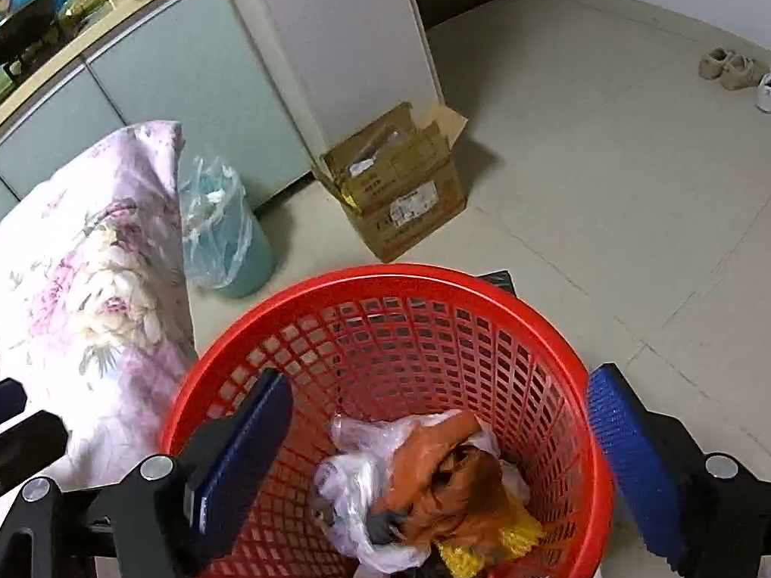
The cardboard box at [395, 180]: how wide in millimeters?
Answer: 322
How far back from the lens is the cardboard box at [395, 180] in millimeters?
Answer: 1012
